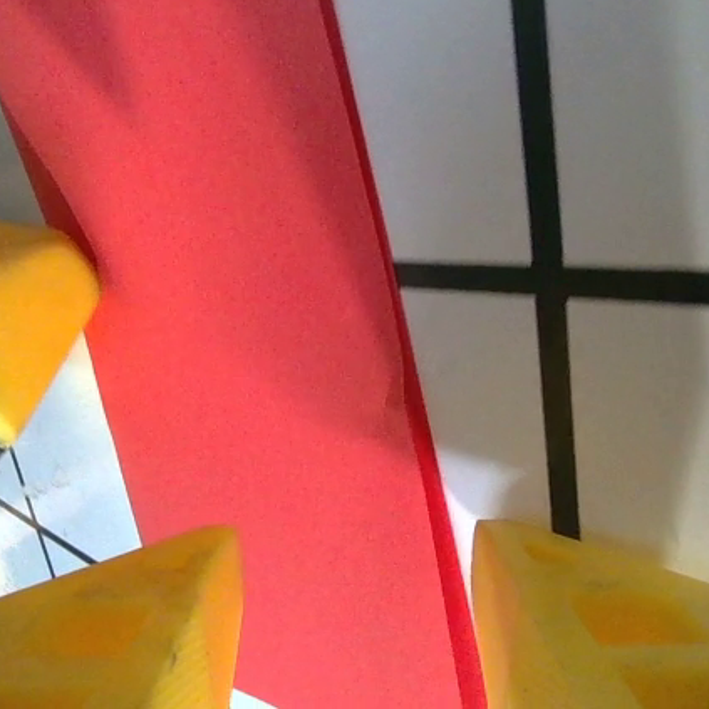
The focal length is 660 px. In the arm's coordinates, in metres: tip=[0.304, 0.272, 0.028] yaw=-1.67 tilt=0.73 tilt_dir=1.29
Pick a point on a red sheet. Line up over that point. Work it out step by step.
Red sheet: pixel (151, 39)
Spot straight below the gripper: (418, 507)
Gap right in the picture ≈ -0.052 m
Gap up in the picture ≈ 0.070 m
Picture right, in the arm's axes = (cos(yaw), sin(yaw)) = (cos(-1.67), sin(-1.67)) = (-0.099, -0.995)
Picture up, in the arm's axes = (-sin(yaw), cos(yaw)) = (0.995, -0.099)
Move = gap right · picture right + gap up · picture up = -0.052 · (-0.099, -0.995) + 0.070 · (0.995, -0.099) = (0.075, 0.045) m
Goal = tip + move = (0.304, 0.272) + (0.075, 0.045) = (0.379, 0.317) m
Distance to move = √(0.075² + 0.045²) = 0.087 m
Lined up before moving (within 0.02 m)? 0.087 ≥ 0.02, so no
